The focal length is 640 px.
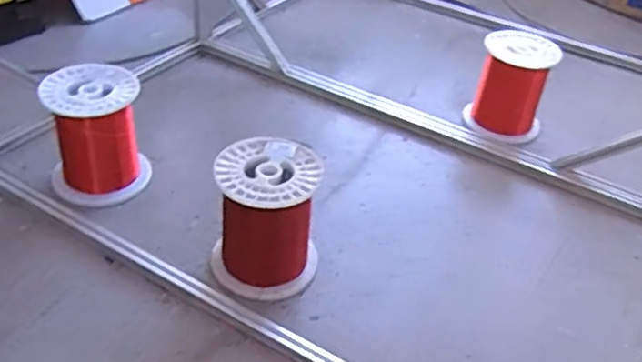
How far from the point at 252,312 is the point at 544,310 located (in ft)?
1.866

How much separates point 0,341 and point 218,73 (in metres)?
0.979

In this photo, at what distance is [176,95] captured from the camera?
5.748 ft

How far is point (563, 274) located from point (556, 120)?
57.0 cm

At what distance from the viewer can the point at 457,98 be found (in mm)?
1857

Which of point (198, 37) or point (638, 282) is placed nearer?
point (638, 282)

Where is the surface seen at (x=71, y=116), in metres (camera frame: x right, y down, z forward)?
(-0.482, -0.124, 1.234)

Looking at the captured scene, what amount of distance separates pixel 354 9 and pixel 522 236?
1.188 m

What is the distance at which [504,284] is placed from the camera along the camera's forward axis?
130.8 centimetres

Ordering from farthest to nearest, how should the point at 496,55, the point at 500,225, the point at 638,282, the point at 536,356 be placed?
the point at 496,55
the point at 500,225
the point at 638,282
the point at 536,356

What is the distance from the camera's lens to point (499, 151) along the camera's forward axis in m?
1.645

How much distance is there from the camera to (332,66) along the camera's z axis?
2.027m

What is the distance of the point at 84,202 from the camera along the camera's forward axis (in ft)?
4.492

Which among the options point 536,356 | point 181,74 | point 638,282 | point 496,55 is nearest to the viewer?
point 536,356

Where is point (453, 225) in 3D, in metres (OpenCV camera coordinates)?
(0.296, 0.099, 1.431)

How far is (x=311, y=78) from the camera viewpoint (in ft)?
6.112

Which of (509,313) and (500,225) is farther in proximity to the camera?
(500,225)

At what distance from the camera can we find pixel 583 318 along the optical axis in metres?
1.231

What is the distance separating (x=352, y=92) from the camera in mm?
1813

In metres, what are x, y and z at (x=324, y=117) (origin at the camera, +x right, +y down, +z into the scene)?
(0.008, -0.168, 1.698)

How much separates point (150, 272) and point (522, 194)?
2.891ft

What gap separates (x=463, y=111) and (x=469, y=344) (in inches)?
31.72

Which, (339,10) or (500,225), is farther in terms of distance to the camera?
(339,10)
